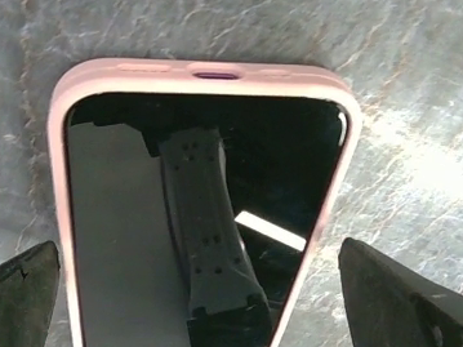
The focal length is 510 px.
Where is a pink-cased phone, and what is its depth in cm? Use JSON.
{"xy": [98, 76], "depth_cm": 11.2}
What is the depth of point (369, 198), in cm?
16.0
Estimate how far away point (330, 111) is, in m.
0.123
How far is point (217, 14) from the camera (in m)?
0.113
